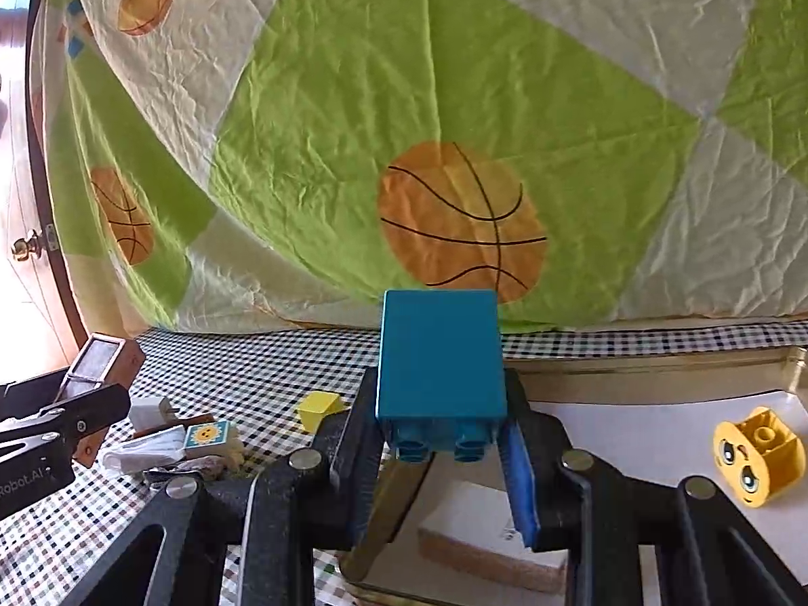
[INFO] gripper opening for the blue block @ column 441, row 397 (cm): 3.0
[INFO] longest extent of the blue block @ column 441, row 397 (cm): 4.3
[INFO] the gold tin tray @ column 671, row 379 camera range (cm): 26.4
